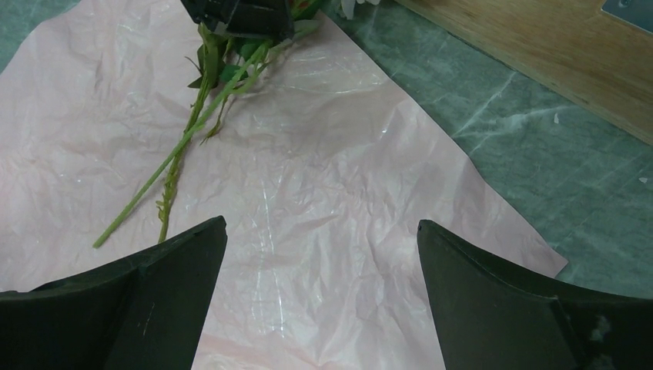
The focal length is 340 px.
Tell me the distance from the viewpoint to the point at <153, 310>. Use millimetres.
90
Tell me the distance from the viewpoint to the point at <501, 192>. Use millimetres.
276
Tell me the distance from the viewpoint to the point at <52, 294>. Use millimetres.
64
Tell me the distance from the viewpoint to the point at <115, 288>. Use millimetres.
75
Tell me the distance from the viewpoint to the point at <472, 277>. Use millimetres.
90
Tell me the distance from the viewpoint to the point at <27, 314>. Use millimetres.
53
